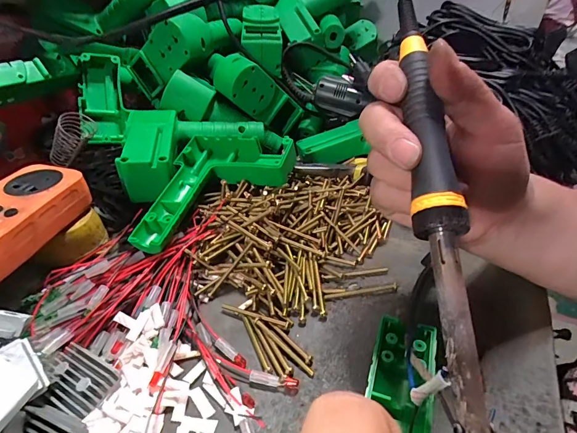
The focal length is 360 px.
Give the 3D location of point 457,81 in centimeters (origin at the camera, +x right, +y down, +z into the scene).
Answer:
(8.2, -6.5, 17.2)

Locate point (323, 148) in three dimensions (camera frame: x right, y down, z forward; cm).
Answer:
(4.0, -7.8, 40.8)

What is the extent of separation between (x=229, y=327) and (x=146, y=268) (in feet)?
0.278

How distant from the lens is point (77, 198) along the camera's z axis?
301mm

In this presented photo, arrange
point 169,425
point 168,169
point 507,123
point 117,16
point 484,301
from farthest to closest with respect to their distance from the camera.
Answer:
point 117,16
point 168,169
point 484,301
point 169,425
point 507,123

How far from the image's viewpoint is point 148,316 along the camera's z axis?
0.258m

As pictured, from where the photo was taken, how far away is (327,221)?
330 millimetres

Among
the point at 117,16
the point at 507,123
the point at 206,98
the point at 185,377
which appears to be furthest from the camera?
the point at 117,16

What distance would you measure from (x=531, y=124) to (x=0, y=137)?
66.8 centimetres

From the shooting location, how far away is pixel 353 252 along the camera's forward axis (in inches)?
12.71

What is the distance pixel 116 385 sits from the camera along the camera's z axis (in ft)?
0.716

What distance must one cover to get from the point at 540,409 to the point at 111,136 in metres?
0.516

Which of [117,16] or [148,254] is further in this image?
[117,16]

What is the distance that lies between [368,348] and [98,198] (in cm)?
29.8

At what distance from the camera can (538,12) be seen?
0.647 meters

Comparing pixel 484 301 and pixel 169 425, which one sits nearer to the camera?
pixel 169 425

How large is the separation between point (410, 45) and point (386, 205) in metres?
0.091

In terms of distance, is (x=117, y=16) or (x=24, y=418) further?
(x=117, y=16)

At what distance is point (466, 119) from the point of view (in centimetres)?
18.3

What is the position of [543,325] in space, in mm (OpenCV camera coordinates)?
(188, 81, 262)

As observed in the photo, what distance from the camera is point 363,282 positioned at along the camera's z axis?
29.1 cm

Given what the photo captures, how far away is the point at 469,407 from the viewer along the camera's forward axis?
138 mm

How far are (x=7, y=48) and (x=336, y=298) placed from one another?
54.4 centimetres
